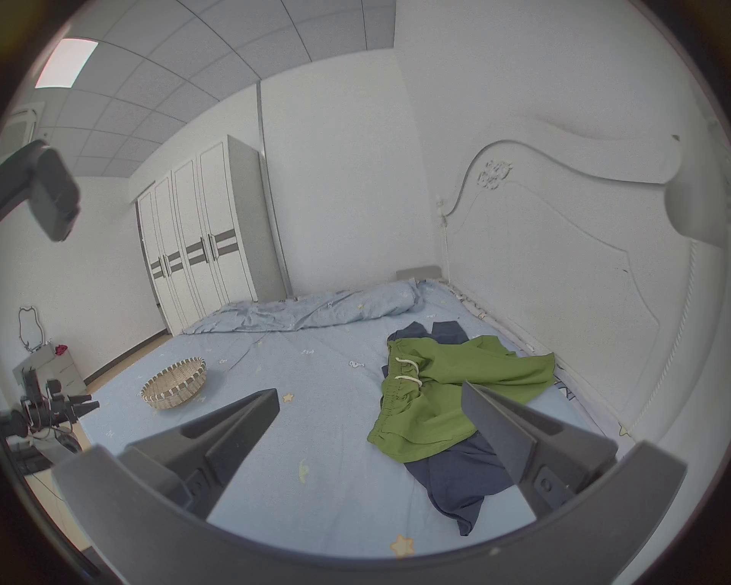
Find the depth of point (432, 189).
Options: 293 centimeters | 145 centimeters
145 centimeters
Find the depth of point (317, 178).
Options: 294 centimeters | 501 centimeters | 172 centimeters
172 centimeters
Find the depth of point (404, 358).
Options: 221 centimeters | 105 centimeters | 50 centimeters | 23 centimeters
50 centimeters
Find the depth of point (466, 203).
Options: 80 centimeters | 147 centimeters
80 centimeters
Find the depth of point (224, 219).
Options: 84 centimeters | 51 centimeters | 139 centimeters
139 centimeters
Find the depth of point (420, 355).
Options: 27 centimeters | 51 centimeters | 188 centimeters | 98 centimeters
51 centimeters
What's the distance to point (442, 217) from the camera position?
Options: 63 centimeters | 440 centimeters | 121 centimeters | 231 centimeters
121 centimeters
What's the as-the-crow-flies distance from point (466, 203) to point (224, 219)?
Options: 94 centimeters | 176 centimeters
176 centimeters
